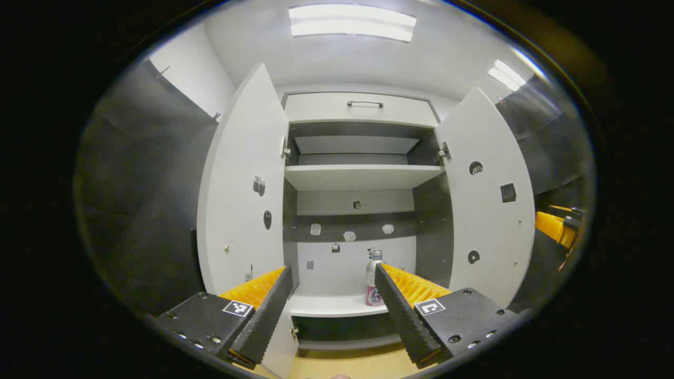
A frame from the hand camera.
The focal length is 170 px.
### Estimate depth: the handle near column 365, row 103. Round it.
about 49 centimeters

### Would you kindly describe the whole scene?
A wide-angle view shows a white and grey cabinet with its two doors standing open, and a bottle on one of its shelves. Two black and yellow gripper jaws reach in from the bottom of the picture. Bright lights shine on the ceiling above.

### Tell me the distance between the handle near column 365, row 103 and the spot at column 399, row 220. Round it.
about 52 centimeters

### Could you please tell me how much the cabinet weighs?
I'm sorry, but the cabinet's weight can't be told from a photo.

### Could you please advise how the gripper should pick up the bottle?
Close the jaws gently around the middle of the bottle and keep it upright while lifting it clear of the shelf.

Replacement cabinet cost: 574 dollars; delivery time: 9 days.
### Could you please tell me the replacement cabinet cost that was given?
574 dollars.

